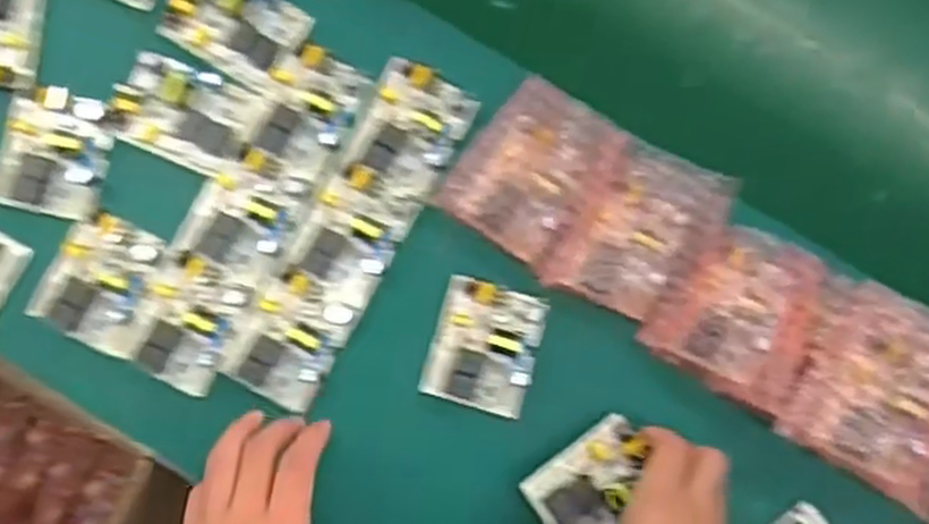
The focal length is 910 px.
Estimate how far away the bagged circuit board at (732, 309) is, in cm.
59.1
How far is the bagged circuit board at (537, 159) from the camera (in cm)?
59.9
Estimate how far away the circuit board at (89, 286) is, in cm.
58.3
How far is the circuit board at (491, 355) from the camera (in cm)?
59.5
